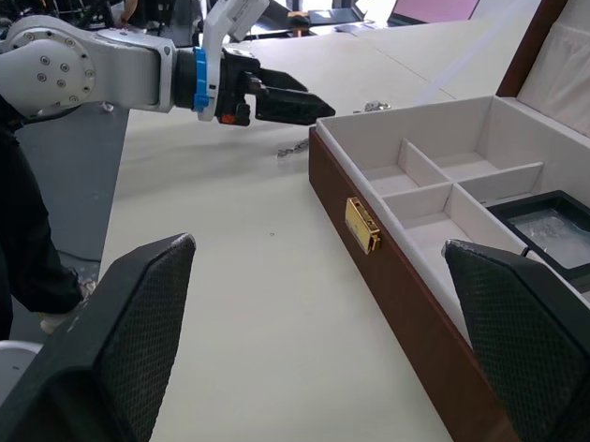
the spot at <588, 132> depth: 26.1 centimeters
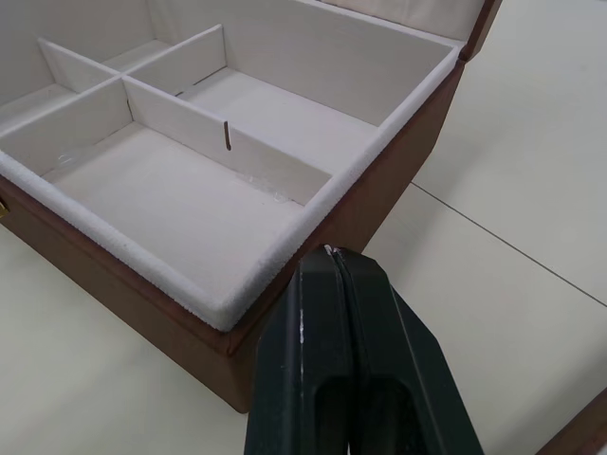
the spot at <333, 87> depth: 20.7 centimeters
